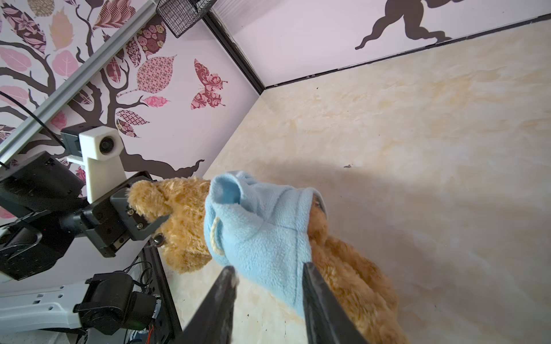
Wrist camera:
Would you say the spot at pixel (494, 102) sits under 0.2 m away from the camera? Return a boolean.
false
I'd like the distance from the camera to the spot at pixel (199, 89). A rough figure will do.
about 0.76 m
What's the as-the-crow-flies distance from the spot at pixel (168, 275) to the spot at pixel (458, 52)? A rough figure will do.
about 0.79 m
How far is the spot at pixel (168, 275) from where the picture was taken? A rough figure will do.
about 0.52 m
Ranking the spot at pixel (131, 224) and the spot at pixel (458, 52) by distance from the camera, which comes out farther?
the spot at pixel (458, 52)
